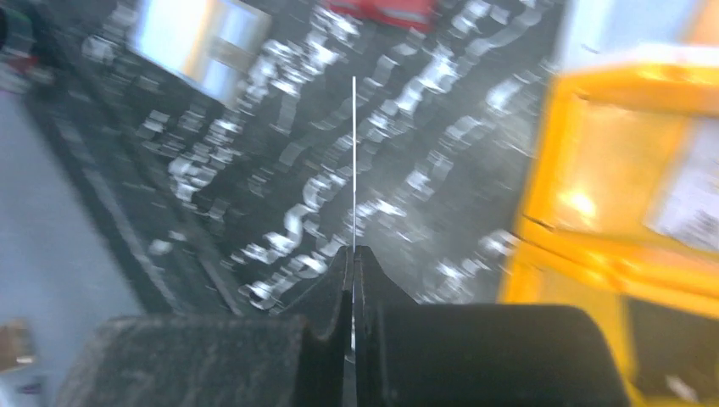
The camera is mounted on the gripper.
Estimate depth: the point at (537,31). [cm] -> 29.4cm
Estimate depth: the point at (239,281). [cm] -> 43.0cm
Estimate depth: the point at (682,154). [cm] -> 25.9cm
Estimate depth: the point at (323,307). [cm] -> 8.3cm
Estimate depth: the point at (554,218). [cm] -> 27.4cm
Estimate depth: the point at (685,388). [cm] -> 27.0cm
